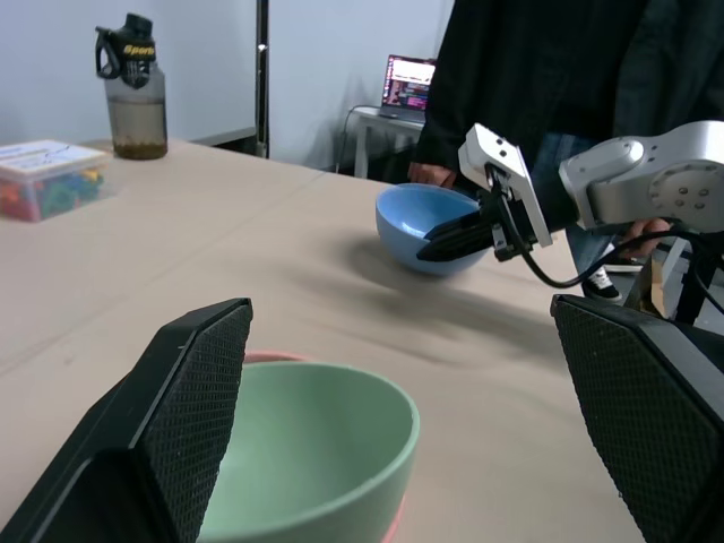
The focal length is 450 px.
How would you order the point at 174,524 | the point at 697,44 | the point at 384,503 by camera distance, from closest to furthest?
the point at 174,524 → the point at 384,503 → the point at 697,44

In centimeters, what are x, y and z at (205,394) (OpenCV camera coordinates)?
(-2.6, 2.0, 7.5)

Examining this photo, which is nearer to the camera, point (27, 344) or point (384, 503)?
point (384, 503)

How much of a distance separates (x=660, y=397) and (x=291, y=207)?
0.576 meters

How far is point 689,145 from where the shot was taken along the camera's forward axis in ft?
1.023

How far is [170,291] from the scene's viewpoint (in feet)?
1.296

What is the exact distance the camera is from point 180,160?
30.05 inches

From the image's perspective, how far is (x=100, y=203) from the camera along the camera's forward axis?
1.829 ft

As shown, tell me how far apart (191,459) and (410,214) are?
18.15 inches

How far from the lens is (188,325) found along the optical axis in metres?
0.079

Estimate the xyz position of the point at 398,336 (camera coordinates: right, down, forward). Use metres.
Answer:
(0.030, 0.052, 0.374)

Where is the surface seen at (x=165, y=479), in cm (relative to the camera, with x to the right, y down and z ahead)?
(-2.7, 2.8, 6.1)

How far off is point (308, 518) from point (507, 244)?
0.935ft

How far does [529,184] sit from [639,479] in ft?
1.009

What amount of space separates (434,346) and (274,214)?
31.1 centimetres

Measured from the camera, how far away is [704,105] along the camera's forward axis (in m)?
0.773

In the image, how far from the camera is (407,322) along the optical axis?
1.288 ft

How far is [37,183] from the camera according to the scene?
0.489 meters

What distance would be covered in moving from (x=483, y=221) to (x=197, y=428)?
0.340 meters

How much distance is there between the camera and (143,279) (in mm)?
408

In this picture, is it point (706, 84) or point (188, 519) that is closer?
point (188, 519)

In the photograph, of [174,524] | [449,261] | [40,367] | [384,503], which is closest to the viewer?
[174,524]

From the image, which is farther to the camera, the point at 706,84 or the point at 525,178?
the point at 706,84
